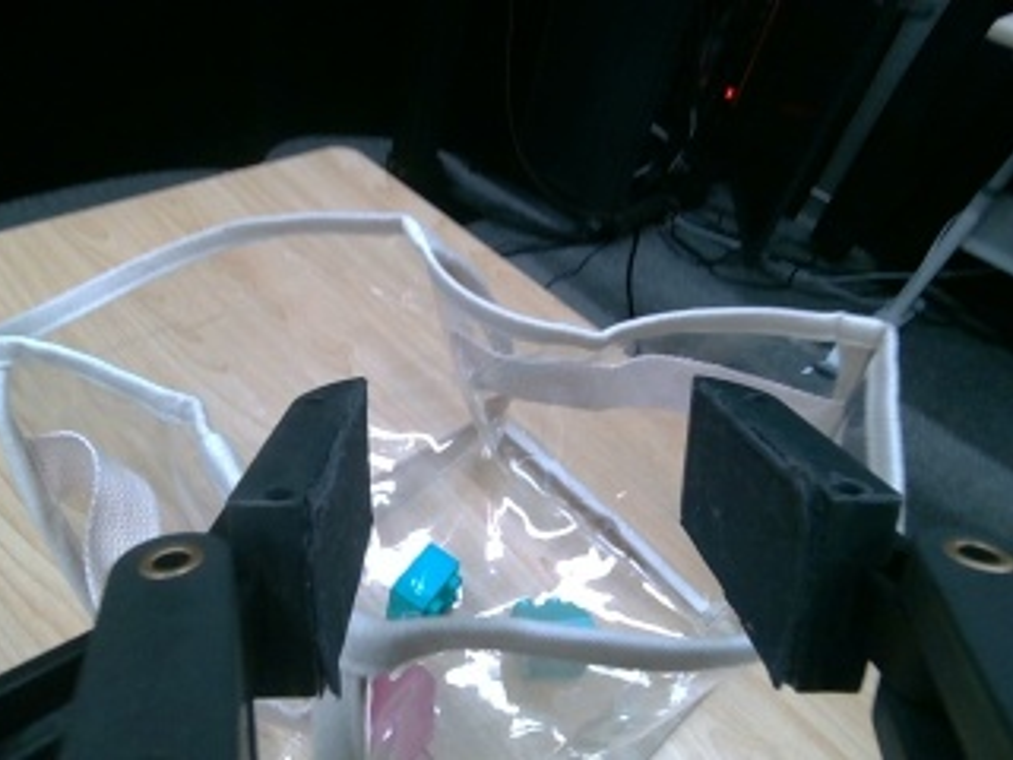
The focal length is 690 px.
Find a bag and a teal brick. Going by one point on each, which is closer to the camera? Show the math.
Bag: at (118, 429), depth: about 21.9 cm
Teal brick: at (425, 577), depth: about 31.9 cm
Depths: 21.9 < 31.9
Closer to the camera: bag
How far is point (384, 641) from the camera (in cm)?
11.1
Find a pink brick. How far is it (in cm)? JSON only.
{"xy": [394, 704], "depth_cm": 30.1}
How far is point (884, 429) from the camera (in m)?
0.194
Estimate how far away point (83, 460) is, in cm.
22.6
